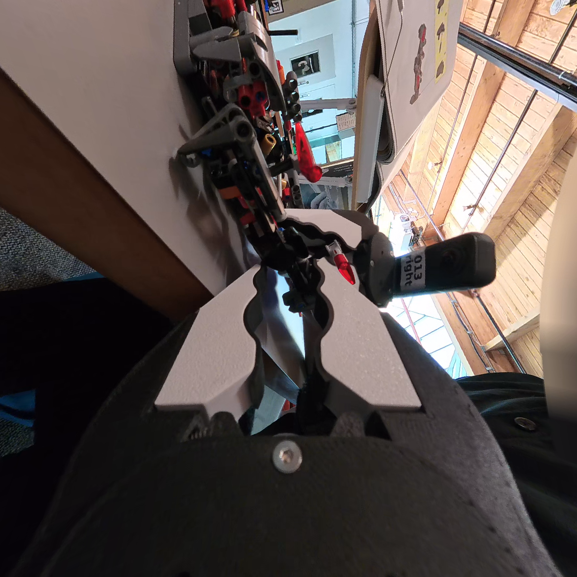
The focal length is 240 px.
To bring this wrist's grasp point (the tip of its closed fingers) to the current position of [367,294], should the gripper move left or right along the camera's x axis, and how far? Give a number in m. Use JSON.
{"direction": "right", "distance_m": 0.074}

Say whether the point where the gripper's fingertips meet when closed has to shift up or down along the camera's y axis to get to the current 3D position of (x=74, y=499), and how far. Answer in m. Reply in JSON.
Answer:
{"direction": "down", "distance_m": 0.056}

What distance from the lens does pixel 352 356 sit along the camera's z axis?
76 mm

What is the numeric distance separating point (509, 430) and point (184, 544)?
206 millimetres

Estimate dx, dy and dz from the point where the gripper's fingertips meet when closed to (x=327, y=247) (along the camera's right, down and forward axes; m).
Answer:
(0.032, -0.018, 0.048)

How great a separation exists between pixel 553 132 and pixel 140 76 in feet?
12.211

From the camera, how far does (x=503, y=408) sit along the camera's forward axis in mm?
175

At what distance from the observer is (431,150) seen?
4.840 metres

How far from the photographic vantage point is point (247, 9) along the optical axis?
13.7cm

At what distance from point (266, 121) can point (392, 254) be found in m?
0.181

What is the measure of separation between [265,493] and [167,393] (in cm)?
3.6

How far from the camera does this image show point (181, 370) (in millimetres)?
71

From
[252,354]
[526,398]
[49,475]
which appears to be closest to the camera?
[252,354]

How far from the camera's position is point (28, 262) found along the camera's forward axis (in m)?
0.693

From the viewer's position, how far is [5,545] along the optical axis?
17.4 centimetres

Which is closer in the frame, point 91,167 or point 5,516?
point 91,167

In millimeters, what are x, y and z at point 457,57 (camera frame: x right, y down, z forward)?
(2549, -3487, 3650)

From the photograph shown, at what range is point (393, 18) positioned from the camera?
0.277 m

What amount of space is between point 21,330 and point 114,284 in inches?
4.04

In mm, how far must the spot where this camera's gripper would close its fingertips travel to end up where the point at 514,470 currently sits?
227

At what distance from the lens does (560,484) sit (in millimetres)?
162

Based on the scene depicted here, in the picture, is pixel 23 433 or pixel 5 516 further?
pixel 23 433

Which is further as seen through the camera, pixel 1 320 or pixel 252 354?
pixel 1 320

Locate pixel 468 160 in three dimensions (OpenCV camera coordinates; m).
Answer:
(2.867, -2.027, 3.846)

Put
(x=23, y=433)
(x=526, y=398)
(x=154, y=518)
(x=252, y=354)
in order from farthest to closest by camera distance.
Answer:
(x=23, y=433)
(x=526, y=398)
(x=252, y=354)
(x=154, y=518)

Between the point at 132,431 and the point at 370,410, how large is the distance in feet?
0.190

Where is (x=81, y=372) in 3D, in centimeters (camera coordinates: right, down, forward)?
(-23.9, 9.8, 28.0)
